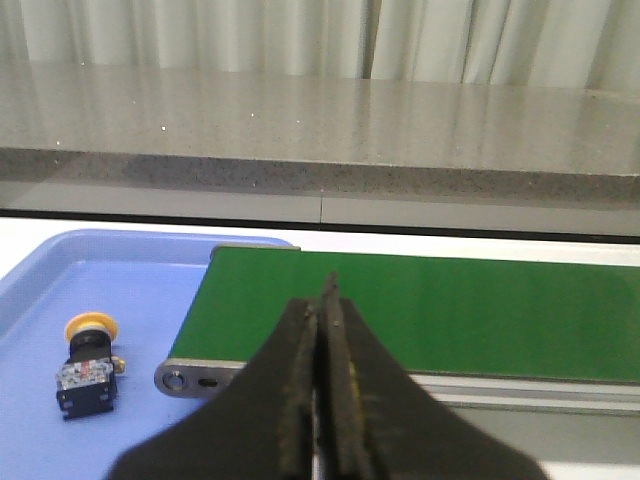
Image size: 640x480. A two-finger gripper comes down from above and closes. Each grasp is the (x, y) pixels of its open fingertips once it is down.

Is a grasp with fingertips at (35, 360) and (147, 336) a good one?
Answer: Yes

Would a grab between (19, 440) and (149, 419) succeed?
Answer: No

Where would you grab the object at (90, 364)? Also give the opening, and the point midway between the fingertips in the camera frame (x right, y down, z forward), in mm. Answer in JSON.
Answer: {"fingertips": [[48, 374], [138, 341]], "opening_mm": 67, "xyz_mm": [-178, 110, 390]}

